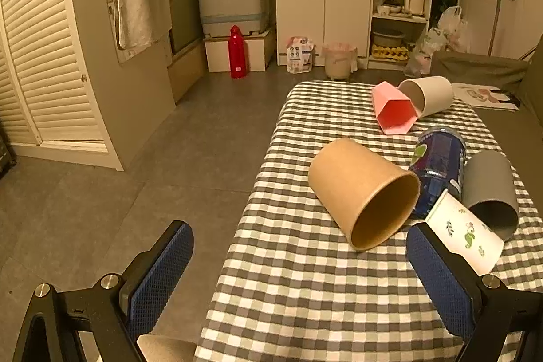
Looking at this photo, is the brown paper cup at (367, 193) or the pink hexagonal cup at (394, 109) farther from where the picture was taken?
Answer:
pink hexagonal cup
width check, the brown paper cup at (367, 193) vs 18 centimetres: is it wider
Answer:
no
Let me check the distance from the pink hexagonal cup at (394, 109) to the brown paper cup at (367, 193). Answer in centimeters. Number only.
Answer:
24.9
